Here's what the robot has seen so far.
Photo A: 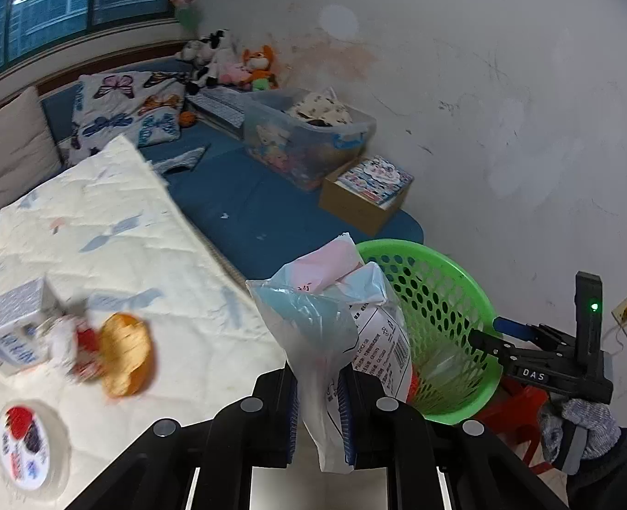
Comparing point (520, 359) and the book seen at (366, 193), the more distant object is the book seen at (366, 193).
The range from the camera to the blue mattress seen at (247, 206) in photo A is 835mm.
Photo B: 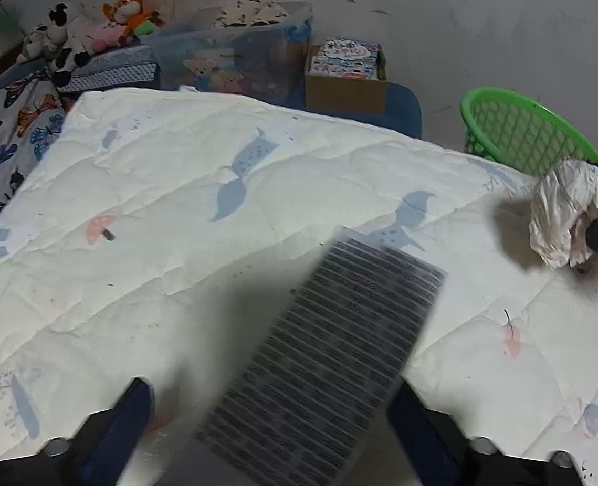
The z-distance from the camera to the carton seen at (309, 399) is 77mm.
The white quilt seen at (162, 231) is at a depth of 195mm.
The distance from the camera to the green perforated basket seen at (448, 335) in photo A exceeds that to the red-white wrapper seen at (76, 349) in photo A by 281mm.
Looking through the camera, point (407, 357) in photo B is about 82mm away.
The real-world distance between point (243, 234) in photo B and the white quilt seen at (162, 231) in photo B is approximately 55mm.
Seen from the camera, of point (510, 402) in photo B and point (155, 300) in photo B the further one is point (155, 300) in photo B.
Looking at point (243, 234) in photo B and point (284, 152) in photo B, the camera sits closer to point (243, 234) in photo B.
